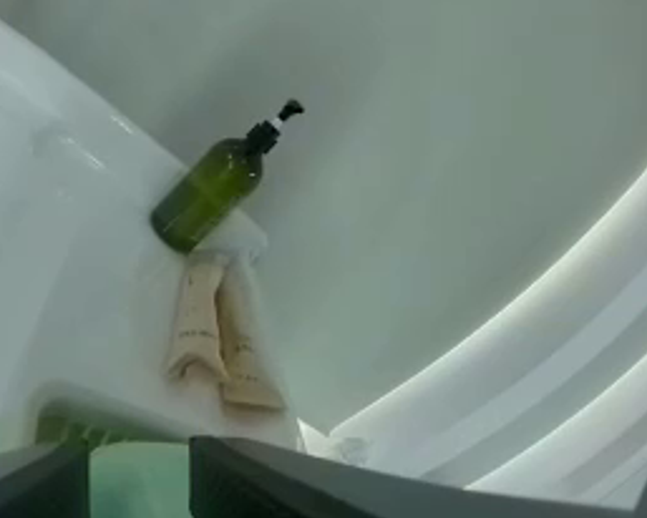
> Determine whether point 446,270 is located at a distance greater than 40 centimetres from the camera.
yes
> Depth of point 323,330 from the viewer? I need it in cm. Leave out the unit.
90.5
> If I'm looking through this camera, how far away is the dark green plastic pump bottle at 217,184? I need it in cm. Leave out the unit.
34.6
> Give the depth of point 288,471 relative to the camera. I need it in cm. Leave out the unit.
7.5
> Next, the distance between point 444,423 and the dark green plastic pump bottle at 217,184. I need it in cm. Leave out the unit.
94.0
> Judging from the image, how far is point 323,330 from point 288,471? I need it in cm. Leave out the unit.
83.9
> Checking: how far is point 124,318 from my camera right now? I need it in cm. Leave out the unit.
22.4
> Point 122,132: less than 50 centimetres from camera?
yes
